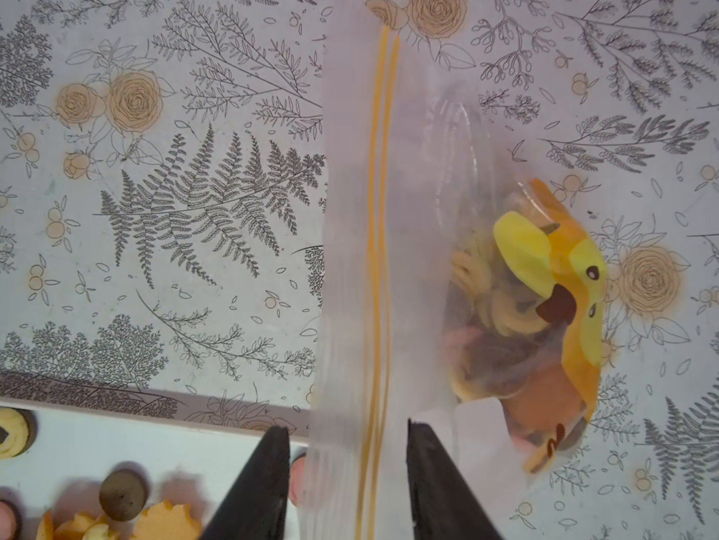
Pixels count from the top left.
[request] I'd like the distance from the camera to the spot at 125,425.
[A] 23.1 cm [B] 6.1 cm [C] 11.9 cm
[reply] [A]
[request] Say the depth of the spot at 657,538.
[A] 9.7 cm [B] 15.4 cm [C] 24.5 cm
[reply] [C]
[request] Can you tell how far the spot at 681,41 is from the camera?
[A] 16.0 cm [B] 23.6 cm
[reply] [B]
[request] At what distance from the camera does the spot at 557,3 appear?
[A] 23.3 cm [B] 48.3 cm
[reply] [A]
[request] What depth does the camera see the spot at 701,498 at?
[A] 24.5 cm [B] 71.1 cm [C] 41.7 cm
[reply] [A]
